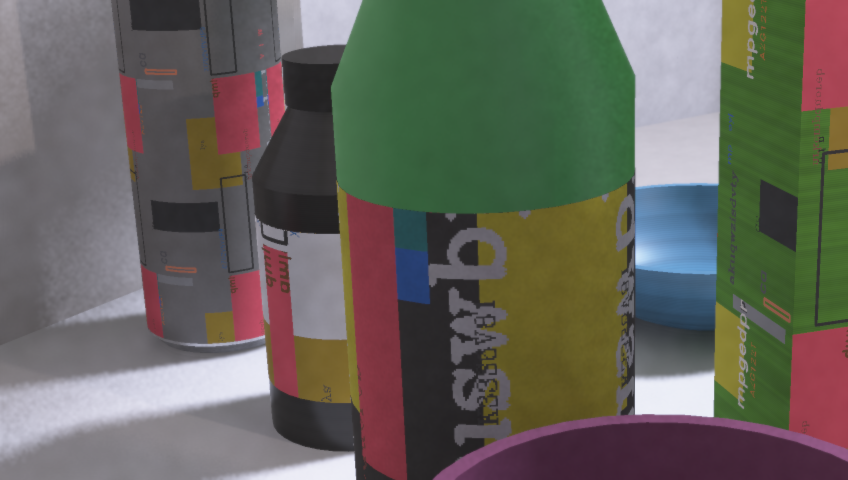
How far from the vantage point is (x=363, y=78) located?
0.245m

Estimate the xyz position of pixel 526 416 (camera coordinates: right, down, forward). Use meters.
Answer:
(0.018, 0.032, 0.252)

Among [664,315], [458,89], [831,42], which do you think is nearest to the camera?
[458,89]

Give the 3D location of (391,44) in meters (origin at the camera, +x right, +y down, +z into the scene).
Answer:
(-0.006, -0.034, 0.242)

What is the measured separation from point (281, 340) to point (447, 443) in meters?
0.146

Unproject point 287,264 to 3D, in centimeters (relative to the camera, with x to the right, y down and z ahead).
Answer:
(-3.7, 0.7, 38.3)

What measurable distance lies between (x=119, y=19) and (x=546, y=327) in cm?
24.3

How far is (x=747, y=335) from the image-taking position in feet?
1.184

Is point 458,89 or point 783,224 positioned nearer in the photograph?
point 458,89

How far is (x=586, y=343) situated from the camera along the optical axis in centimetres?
25.3

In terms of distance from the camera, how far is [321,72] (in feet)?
1.223

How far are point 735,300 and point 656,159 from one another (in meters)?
3.168

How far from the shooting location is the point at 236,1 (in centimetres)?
43.5

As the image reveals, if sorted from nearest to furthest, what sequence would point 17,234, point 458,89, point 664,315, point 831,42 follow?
point 458,89 → point 831,42 → point 664,315 → point 17,234

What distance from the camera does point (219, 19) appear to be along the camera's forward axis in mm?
434

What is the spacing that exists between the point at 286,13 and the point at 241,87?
143mm

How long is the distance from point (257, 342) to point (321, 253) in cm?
10.2

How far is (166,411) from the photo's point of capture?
0.426 m

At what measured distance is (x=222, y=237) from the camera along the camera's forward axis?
0.454 metres

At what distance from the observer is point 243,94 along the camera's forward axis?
444 millimetres

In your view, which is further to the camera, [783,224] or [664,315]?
[664,315]

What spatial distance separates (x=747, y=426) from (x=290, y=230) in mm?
186
